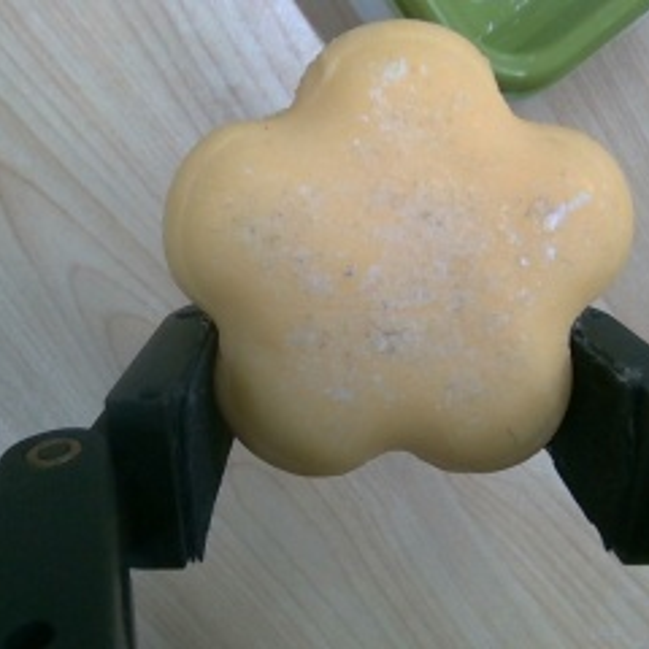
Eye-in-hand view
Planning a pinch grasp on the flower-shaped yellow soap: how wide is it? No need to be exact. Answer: 54mm
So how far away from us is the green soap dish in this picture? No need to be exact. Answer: 128mm
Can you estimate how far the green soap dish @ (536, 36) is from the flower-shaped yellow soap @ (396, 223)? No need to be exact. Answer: 88mm
